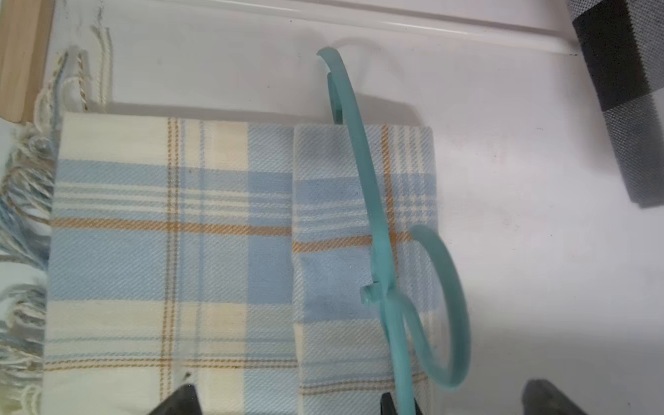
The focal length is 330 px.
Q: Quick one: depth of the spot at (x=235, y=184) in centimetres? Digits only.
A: 28.3
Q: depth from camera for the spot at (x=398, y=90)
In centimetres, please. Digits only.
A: 30.5
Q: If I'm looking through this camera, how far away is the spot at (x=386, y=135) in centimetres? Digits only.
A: 26.8
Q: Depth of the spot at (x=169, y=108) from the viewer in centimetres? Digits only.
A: 30.5
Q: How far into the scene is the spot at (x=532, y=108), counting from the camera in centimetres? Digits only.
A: 30.3
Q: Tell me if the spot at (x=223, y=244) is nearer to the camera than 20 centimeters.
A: no
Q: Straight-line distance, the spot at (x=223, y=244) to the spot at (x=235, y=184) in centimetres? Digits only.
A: 4.7
